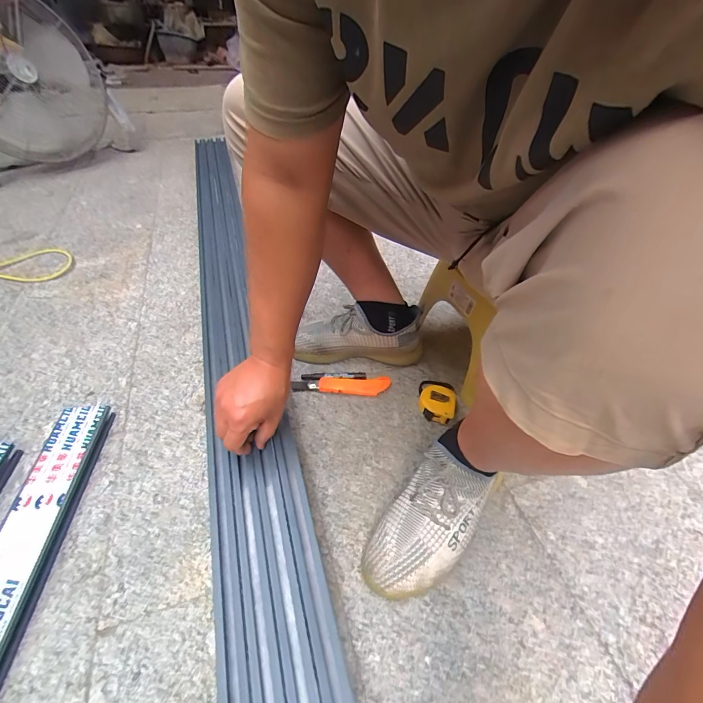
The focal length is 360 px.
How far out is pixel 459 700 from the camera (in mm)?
408

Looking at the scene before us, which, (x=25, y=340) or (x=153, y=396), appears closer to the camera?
(x=153, y=396)

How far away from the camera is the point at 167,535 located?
519 millimetres

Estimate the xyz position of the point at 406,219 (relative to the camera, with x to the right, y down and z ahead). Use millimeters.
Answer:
(83, -199, 540)

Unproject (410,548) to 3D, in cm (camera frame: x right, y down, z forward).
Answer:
(7.7, 25.7, 46.6)

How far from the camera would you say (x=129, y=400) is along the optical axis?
0.69m

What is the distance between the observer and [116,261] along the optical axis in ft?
3.35

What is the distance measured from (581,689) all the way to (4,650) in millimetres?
677

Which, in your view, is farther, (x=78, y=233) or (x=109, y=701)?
(x=78, y=233)

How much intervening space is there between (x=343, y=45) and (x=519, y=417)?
283mm

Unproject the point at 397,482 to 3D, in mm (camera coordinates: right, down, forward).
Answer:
(75, 213, 581)

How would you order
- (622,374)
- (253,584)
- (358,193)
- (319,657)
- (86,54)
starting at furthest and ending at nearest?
(86,54) > (358,193) > (253,584) > (319,657) > (622,374)

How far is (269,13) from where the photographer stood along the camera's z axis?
0.27 meters

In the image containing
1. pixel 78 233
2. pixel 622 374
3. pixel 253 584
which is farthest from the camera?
pixel 78 233

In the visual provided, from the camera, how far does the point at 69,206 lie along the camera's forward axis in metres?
1.27

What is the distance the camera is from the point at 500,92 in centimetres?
22.8

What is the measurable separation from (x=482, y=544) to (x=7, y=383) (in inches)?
36.37

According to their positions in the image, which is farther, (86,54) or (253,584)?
(86,54)

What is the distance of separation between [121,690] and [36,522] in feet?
0.83

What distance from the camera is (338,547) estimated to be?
0.51 metres

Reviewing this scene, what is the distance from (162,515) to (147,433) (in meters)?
0.16

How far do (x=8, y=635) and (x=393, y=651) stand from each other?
460 millimetres

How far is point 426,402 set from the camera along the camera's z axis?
0.66 metres
